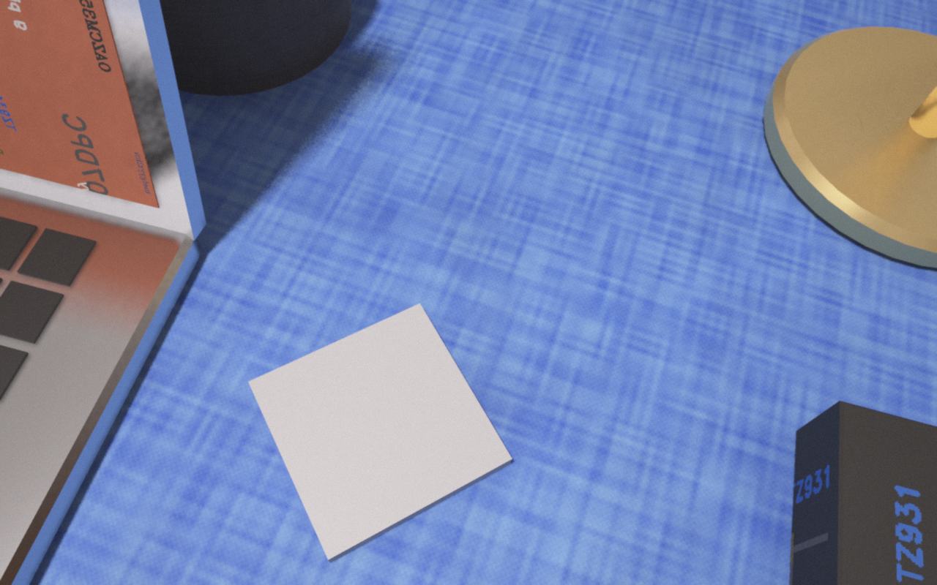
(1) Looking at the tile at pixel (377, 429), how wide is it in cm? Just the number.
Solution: 5.5
